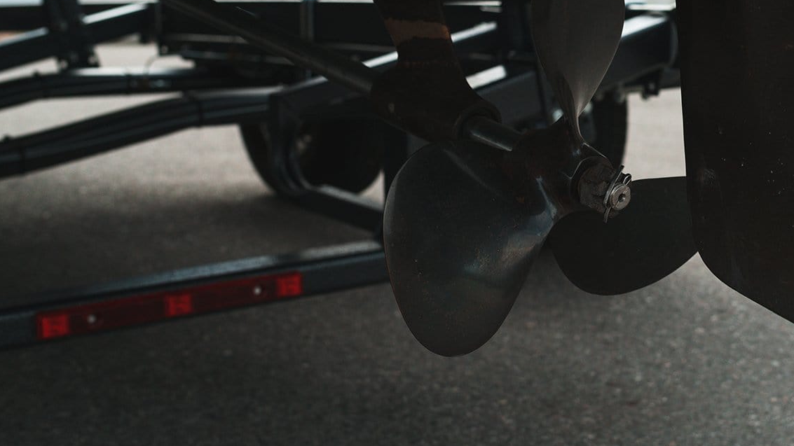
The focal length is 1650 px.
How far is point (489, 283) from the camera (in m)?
2.130
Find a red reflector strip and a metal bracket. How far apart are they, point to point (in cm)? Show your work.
Red reflector strip: at (167, 305), depth ≈ 248.6 cm
Metal bracket: at (413, 19), depth ≈ 238.7 cm
Difference across the image ≈ 57.0 cm
Depth difference = 248.6 - 238.7 = 9.9 cm
Straight-line distance = sqrt(difference across the image^2 + depth difference^2) = sqrt(57.0^2 + 9.9^2) = 57.9 cm
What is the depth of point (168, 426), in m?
2.635
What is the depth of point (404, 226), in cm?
214.9
